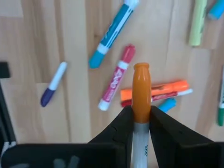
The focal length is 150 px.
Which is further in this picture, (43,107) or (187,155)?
(43,107)

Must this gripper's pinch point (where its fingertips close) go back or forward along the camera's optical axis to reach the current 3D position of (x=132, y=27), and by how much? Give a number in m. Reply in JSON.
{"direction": "forward", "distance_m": 0.127}

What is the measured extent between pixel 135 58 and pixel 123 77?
0.129 feet

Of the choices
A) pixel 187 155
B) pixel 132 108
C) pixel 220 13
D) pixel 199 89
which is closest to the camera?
pixel 187 155

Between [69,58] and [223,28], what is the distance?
0.855ft

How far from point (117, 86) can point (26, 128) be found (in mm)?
190

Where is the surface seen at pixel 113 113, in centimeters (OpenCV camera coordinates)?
(0.3, 5.6, 29.0)

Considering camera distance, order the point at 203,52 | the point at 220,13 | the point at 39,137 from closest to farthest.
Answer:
1. the point at 220,13
2. the point at 203,52
3. the point at 39,137

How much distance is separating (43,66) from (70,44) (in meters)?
0.06

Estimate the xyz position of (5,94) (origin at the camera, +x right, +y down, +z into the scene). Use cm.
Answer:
(-17.9, 1.7, 27.0)

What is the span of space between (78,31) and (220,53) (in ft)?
0.81

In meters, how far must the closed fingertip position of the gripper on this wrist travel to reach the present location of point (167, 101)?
0.19

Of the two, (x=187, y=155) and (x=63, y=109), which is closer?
(x=187, y=155)

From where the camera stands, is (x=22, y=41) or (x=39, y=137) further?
(x=39, y=137)

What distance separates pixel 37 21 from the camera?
230 millimetres

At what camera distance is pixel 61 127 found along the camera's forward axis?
0.977ft

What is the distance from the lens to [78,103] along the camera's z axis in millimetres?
281

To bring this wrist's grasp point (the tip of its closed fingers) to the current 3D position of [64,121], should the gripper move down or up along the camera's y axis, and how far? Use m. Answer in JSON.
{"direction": "down", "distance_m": 0.051}

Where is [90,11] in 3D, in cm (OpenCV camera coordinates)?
(-3.1, -10.6, 22.6)

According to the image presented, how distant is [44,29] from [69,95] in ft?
0.37

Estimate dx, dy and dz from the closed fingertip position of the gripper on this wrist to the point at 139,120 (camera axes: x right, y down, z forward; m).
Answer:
(-0.004, 0.004, -0.014)

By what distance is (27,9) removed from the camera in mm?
225

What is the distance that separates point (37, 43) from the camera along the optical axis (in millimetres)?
242

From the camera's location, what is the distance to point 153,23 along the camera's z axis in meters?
0.23

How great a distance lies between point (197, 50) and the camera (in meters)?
0.25

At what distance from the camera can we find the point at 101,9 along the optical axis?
0.740ft

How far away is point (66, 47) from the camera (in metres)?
0.24
